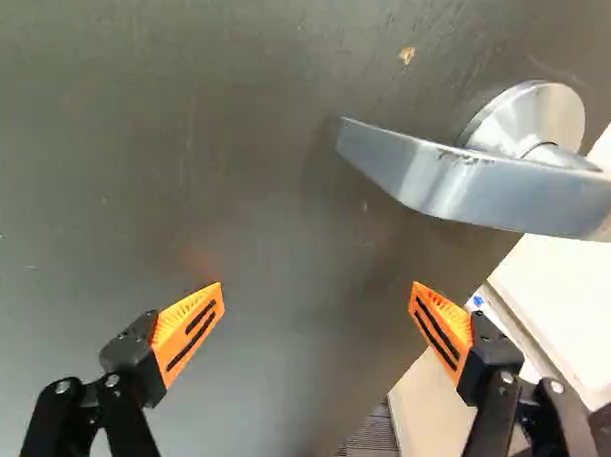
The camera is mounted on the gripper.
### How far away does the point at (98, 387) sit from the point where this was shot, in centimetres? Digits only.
9.8

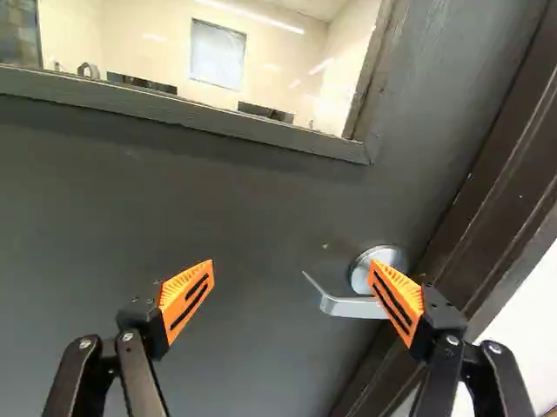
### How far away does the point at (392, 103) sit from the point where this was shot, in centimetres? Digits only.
21.0

